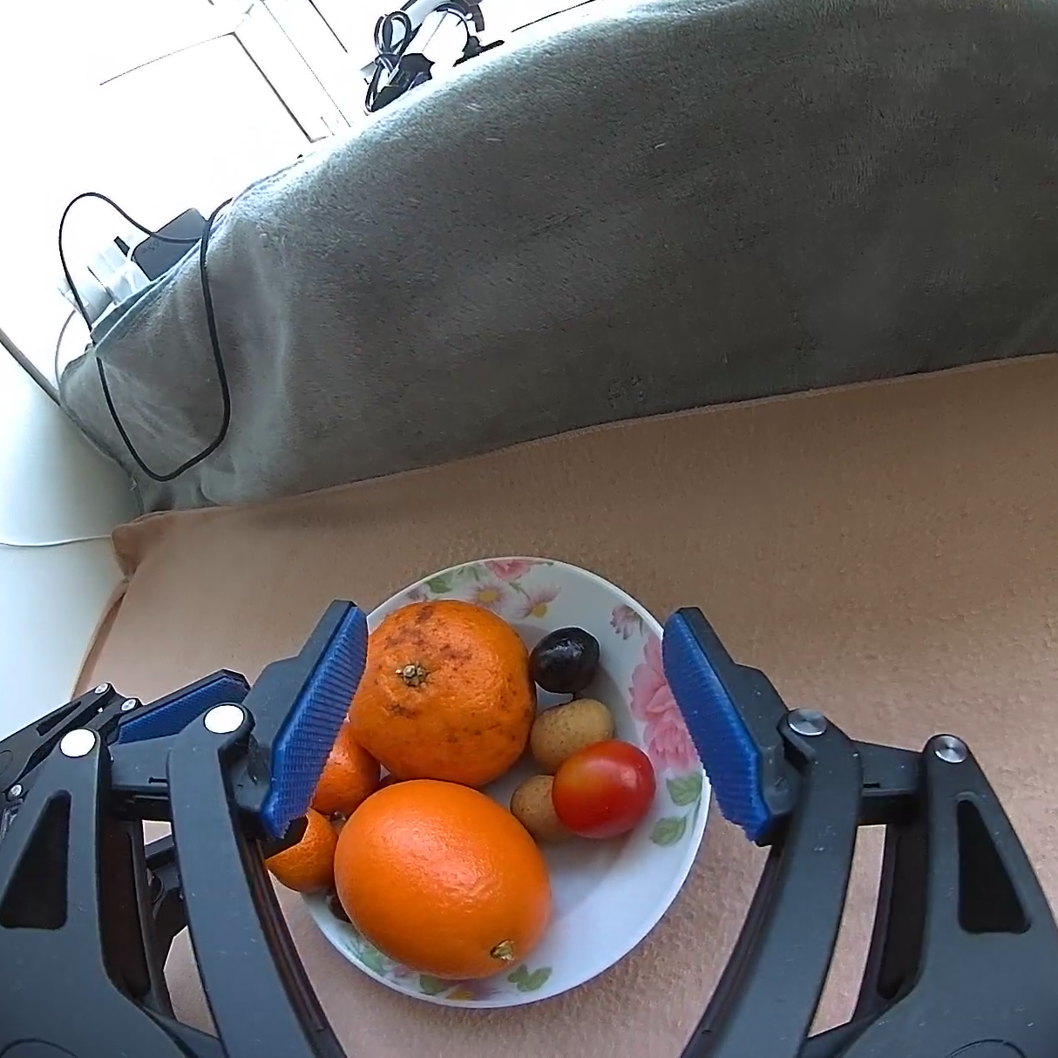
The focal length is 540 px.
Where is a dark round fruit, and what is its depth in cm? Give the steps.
Location: (566, 654)
Endpoints: (531, 654), (597, 665)
Size in pixels = sqrt((597 - 531)^2 + (665 - 654)^2) = 67 px
True size ≈ 2.3 cm
Depth = focal length * true size / size in pixels = 540 * 2.3 / 67 = 18.5 cm
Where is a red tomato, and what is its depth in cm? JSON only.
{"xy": [605, 784], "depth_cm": 13.4}
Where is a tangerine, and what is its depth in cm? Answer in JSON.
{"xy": [441, 878], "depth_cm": 11.1}
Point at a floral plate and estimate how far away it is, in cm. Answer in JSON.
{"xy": [615, 891], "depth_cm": 12.6}
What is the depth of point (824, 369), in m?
0.204
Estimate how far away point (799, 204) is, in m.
0.150
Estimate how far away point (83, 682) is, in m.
0.398
